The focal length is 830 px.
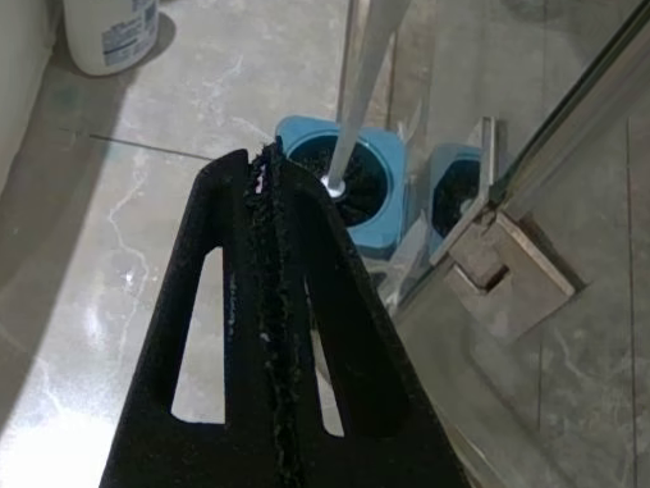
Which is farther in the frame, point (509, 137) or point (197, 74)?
point (197, 74)

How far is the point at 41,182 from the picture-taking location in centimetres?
71.7

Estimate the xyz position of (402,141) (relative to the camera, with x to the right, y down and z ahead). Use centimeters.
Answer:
(5.6, -8.0, 65.8)

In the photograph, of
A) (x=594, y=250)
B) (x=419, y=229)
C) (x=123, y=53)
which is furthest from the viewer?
(x=123, y=53)

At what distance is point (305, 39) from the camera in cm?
85.5

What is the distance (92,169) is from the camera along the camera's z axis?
734 millimetres

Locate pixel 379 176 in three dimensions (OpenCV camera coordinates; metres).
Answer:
(0.035, -0.049, 0.605)

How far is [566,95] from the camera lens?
0.360m

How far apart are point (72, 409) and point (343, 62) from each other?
43.7 cm

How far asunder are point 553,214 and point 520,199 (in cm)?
1.7

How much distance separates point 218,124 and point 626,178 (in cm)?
49.1

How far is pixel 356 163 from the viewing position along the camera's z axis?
2.028 feet

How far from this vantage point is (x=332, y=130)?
24.23 inches

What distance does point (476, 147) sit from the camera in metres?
0.461

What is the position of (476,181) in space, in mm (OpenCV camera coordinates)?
(76, -34, 454)

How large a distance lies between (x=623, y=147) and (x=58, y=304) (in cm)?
48.4

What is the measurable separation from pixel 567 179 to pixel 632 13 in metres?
0.084

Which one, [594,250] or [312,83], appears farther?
[312,83]

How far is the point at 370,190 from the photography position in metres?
0.608

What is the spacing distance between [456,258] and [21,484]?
0.388 metres

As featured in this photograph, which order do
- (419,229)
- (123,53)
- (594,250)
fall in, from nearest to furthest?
(594,250)
(419,229)
(123,53)

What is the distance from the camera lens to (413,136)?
0.625 m

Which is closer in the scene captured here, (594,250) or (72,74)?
(594,250)
